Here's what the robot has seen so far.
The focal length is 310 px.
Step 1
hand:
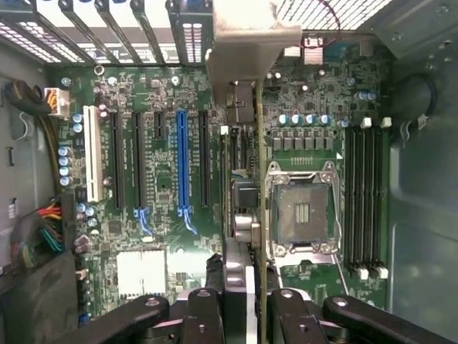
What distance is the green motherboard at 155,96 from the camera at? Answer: Around 285 millimeters.
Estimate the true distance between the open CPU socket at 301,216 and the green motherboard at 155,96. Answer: Around 182 millimeters.
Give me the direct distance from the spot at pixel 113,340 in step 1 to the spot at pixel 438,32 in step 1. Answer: Around 254 millimeters.
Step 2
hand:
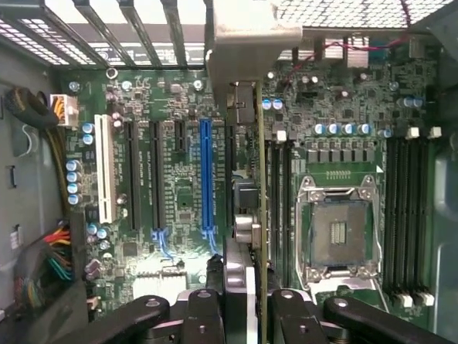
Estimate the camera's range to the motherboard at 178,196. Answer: Around 257 millimeters.
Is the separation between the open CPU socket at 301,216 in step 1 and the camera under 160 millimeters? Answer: No.
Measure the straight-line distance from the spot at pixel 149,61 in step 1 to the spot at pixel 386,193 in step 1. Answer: Around 263 millimeters.
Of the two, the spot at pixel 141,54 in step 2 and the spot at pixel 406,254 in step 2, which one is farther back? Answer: The spot at pixel 406,254 in step 2.
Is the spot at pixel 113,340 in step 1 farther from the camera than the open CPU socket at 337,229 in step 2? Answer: No.
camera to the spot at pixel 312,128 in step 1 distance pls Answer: Around 299 millimeters.
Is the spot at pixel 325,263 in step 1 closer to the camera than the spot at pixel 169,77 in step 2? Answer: No.
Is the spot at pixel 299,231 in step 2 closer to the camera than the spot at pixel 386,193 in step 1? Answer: Yes.
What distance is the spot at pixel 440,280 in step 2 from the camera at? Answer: Around 274 millimeters.
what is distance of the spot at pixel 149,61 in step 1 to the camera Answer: Around 273 millimeters.
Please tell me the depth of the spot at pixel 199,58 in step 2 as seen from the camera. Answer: Around 229 millimeters.
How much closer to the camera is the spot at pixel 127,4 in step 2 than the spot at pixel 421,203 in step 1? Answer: 125 millimeters.
